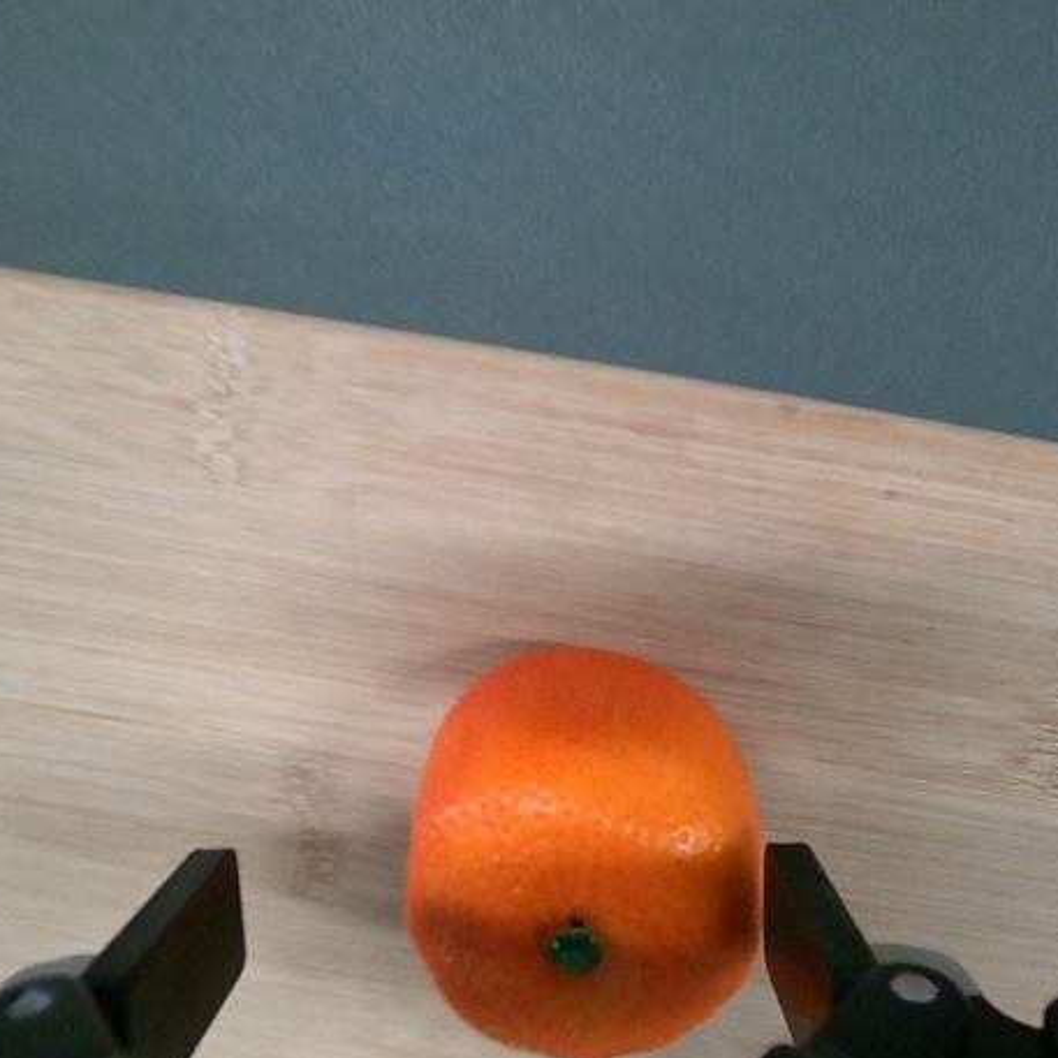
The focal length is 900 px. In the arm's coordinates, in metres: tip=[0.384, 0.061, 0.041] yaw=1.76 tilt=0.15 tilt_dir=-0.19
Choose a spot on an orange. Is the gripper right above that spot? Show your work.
Orange: at (584, 869)
Where the gripper would land: (506, 904)
Gap right in the picture ~ 0.015 m
Gap up in the picture ~ 0.019 m
Picture right, in the arm's axes = (cos(yaw), sin(yaw)) = (cos(1.76), sin(1.76)) = (-0.188, 0.982)
Picture up, in the arm's axes = (-sin(yaw), cos(yaw)) = (-0.982, -0.188)
Move = gap right * picture right + gap up * picture up = 0.015 * (-0.188, 0.982) + 0.019 * (-0.982, -0.188) = (-0.021, 0.011) m
Goal = tip + move = (0.384, 0.061) + (-0.021, 0.011) = (0.363, 0.072) m
Length of the move = sqrt((-0.021)**2 + 0.011**2) = 0.024 m
Lined up (within 0.02 m)? 0.024 >= 0.02, so no
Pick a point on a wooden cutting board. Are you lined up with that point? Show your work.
Wooden cutting board: at (172, 566)
Where the gripper would land: (506, 904)
Gap right in the picture ~ -0.074 m
Gap up in the picture ~ 0.056 m
Picture right, in the arm's axes = (cos(yaw), sin(yaw)) = (cos(1.76), sin(1.76)) = (-0.188, 0.982)
Picture up, in the arm's axes = (-sin(yaw), cos(yaw)) = (-0.982, -0.188)
Move = gap right * picture right + gap up * picture up = -0.074 * (-0.188, 0.982) + 0.056 * (-0.982, -0.188) = (-0.041, -0.083) m
Goal = tip + move = (0.384, 0.061) + (-0.041, -0.083) = (0.343, -0.022) m
Length of the move = sqrt((-0.041)**2 + (-0.083)**2) = 0.093 m
Lined up (within 0.02 m)? 0.093 >= 0.02, so no
